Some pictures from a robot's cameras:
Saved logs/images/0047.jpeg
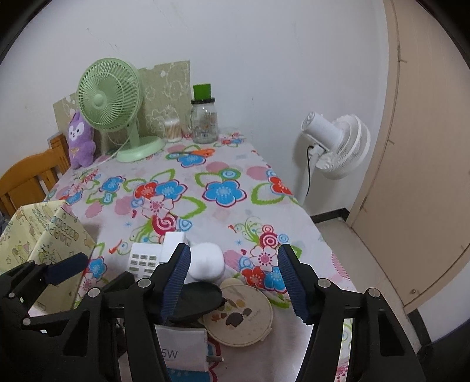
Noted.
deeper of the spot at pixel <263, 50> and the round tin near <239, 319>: The spot at pixel <263, 50>.
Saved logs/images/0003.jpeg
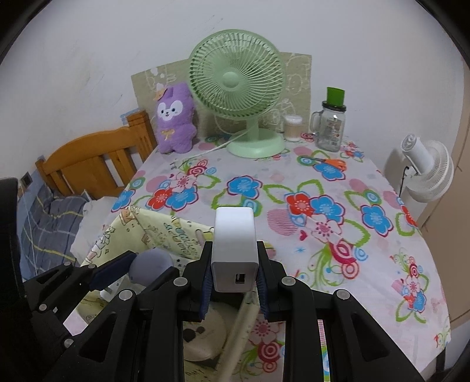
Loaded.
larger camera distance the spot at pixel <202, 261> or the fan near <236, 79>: The fan near <236, 79>.
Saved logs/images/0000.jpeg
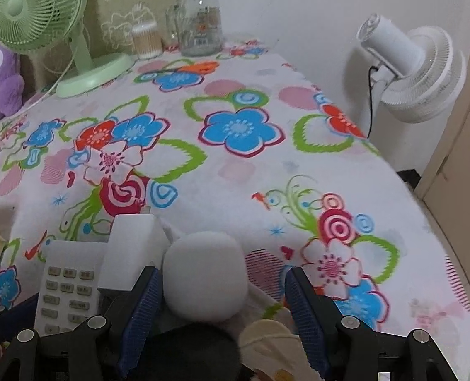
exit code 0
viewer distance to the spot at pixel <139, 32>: 407 mm.
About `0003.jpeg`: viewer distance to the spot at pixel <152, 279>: 131 mm.
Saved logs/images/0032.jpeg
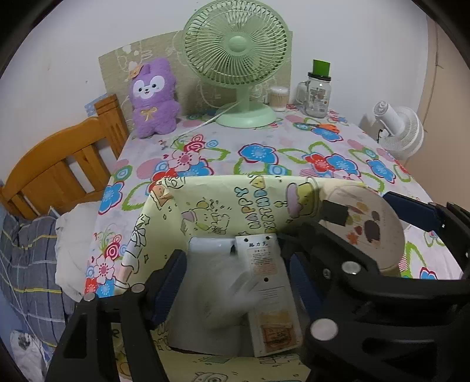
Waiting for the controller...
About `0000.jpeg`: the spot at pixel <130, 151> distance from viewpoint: 234 mm.
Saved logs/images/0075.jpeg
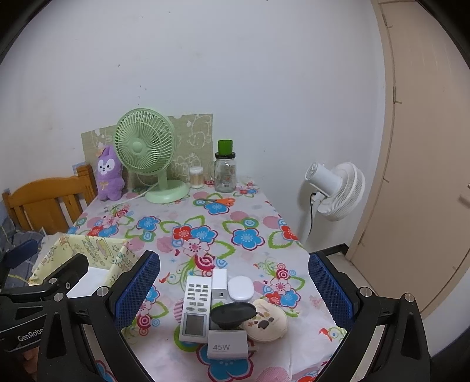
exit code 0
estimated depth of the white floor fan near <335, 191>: 703 mm.
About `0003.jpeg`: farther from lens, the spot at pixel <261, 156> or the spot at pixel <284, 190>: The spot at pixel <261, 156>.
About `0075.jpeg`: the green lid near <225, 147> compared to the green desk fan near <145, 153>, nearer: The green desk fan.
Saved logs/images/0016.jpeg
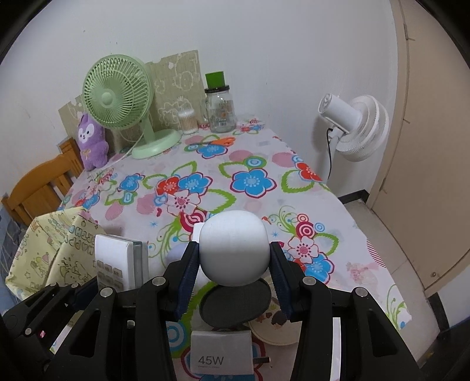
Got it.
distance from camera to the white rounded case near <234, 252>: 107 mm.
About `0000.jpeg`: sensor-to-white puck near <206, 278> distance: 116 mm.
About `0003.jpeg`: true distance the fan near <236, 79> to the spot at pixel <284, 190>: 244 mm.
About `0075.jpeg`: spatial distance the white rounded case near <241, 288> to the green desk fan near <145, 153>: 434 mm.
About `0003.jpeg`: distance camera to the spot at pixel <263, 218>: 307 mm.
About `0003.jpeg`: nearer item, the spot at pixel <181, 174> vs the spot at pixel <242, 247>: The spot at pixel <242, 247>.
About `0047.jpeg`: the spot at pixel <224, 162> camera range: 436 mm.
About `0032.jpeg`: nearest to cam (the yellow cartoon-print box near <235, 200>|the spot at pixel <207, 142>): The yellow cartoon-print box near <235, 200>.
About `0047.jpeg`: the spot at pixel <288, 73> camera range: 561 mm.
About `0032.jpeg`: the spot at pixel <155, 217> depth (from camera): 139 mm.
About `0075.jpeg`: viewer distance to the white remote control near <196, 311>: 239 mm.
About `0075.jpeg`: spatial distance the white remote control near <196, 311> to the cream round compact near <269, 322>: 116 mm.
